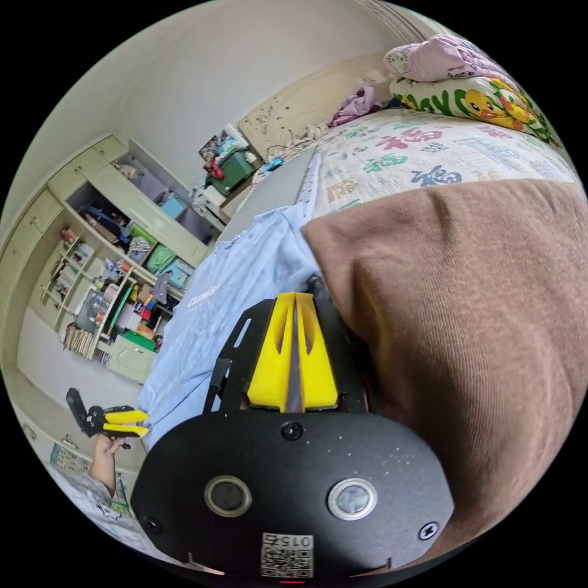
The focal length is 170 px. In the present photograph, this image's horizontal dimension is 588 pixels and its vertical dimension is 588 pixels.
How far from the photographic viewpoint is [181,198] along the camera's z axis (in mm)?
3043

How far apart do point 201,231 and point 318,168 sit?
392.8 centimetres

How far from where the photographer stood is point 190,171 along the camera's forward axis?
2.499 m

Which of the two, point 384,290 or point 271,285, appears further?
point 271,285

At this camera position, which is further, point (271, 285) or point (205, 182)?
point (205, 182)

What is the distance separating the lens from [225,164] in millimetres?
2085

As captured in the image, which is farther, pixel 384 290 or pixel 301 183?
pixel 301 183

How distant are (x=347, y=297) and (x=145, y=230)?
381.4 cm

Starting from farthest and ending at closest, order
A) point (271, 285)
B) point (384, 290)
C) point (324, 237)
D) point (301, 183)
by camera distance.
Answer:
1. point (301, 183)
2. point (271, 285)
3. point (324, 237)
4. point (384, 290)

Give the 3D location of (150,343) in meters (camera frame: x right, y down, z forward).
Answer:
(-2.601, 0.814, 2.480)

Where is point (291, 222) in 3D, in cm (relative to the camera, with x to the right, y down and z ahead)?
(-0.1, -23.5, 49.8)

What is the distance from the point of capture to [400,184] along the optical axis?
32.6cm

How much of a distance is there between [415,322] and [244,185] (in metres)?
2.843

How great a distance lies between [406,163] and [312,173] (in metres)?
0.513

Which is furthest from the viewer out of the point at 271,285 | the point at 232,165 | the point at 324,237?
the point at 232,165

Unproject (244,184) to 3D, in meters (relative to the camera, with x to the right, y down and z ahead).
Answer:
(-0.741, -1.793, 2.279)

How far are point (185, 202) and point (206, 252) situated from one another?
131.3 centimetres

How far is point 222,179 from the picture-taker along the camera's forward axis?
2.303 m

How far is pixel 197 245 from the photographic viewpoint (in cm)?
337.2

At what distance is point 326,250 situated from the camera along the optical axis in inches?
5.87

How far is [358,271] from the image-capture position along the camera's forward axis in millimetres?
131

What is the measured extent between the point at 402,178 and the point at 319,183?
1.202 ft

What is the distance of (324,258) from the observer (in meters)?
0.149
